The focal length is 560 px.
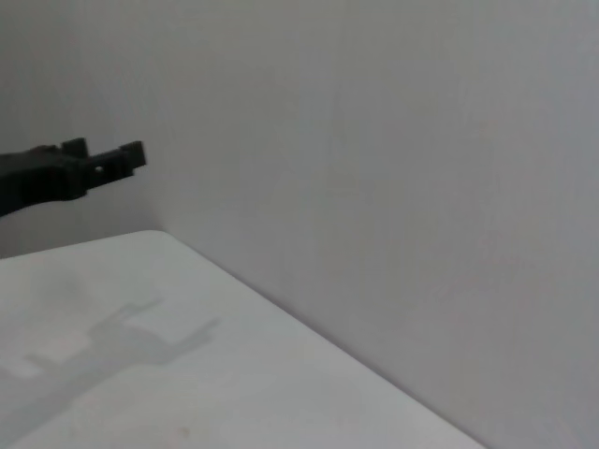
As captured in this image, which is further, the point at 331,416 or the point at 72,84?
the point at 72,84

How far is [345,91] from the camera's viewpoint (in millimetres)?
466

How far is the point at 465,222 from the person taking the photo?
0.407 metres

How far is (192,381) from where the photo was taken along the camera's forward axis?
459mm

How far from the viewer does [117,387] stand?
17.47 inches

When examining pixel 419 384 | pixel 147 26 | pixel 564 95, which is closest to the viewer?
pixel 564 95

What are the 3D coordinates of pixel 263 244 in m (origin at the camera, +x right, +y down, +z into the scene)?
(-0.044, 0.019, 0.585)

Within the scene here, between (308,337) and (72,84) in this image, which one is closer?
(308,337)

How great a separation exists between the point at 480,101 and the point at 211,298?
334mm

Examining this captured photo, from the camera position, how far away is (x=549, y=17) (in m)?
0.340

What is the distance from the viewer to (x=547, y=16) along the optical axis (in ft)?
1.115

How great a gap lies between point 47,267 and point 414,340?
1.295 ft

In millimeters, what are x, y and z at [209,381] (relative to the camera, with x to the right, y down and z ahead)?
(-78, 126, 462)

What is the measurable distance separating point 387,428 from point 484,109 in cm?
24.4

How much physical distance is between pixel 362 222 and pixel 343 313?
94mm

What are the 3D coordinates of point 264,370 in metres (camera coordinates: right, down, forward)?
(-0.035, 0.123, 0.482)

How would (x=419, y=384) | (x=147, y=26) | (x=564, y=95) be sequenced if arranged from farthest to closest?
(x=147, y=26) > (x=419, y=384) > (x=564, y=95)

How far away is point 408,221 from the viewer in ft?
1.457

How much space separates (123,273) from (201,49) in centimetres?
25.2

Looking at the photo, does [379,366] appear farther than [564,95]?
Yes

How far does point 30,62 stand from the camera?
2.998 ft

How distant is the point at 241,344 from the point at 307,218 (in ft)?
0.428

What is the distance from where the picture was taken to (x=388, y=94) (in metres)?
0.435
